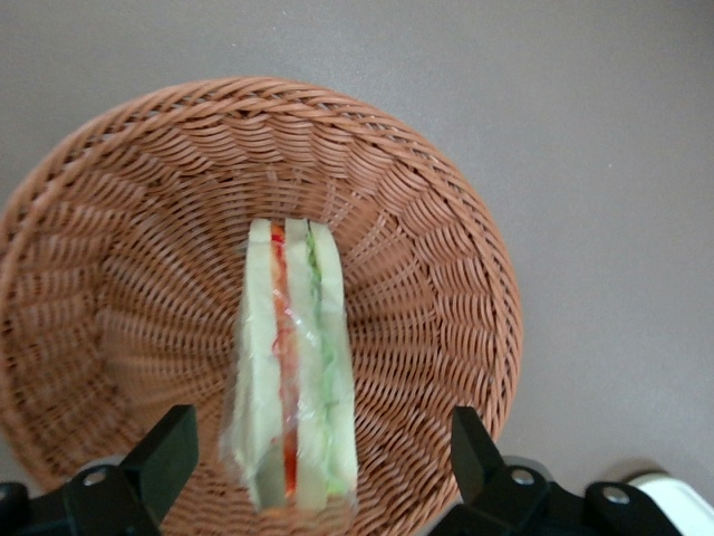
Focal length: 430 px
[request] Find the left/right offset of the sandwich at pixel (292, 362) relative to the tips of the gripper.
[reply] left by 0.7 inches
[request] In this wrist-cam shot, should you move up or down to point straight at the round reddish-brown wicker basket at pixel (436, 233)?
[A] down [B] up
[reply] B
[request] How far forward along the gripper's pointing direction does the sandwich at pixel (292, 362) sit relative to the gripper's fingertips?
[A] 1.3 inches [B] 2.7 inches
[reply] A
